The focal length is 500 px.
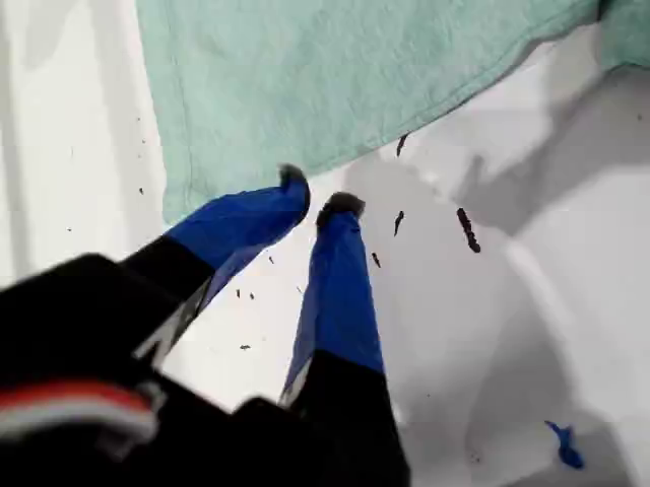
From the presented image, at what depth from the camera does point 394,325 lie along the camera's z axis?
199mm

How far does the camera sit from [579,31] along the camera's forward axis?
0.14 metres

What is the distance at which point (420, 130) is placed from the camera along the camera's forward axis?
175mm

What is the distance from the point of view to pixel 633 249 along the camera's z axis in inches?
5.78

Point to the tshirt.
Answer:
[335, 82]

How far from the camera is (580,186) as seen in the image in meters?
0.15

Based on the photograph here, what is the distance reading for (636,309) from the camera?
0.492 feet

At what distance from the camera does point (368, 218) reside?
195 mm

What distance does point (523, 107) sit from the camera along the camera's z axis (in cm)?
15.6
